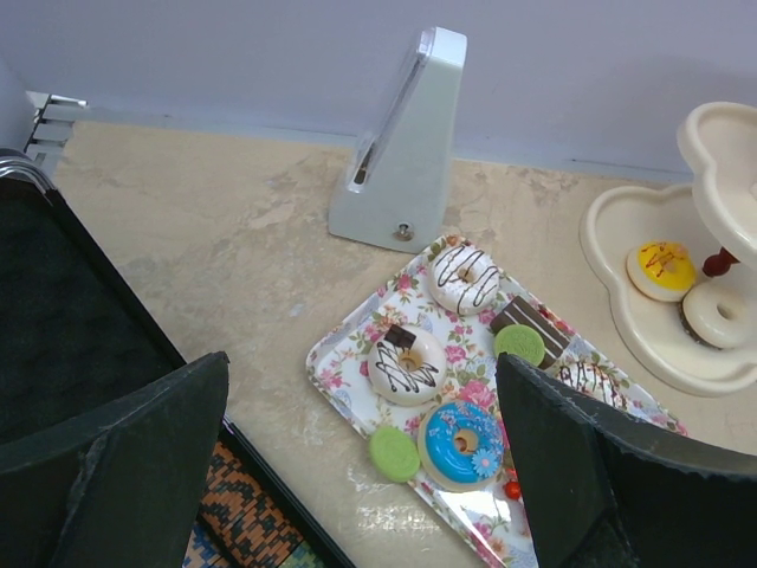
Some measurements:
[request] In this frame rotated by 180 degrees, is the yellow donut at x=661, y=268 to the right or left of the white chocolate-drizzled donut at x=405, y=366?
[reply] left
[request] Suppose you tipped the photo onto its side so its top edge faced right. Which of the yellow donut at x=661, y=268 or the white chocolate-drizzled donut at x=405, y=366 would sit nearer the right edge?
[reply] the yellow donut
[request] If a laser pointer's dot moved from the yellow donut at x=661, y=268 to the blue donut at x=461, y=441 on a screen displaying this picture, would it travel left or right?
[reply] left
